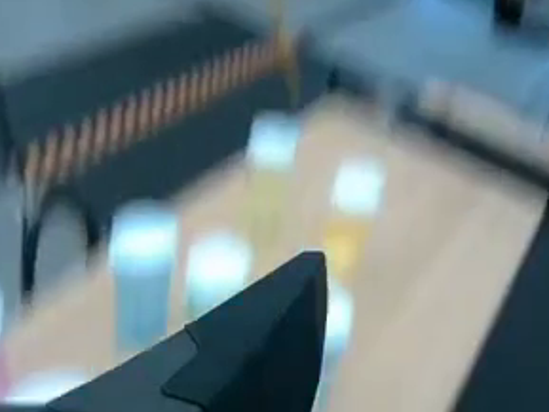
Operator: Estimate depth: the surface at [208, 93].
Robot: 230.7 centimeters.
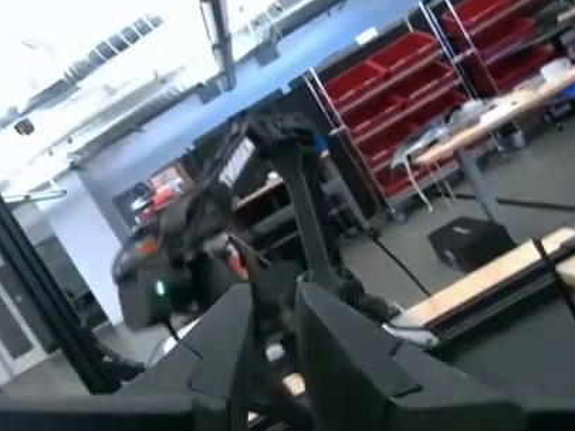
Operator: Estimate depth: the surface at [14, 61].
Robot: 339.9 centimeters.
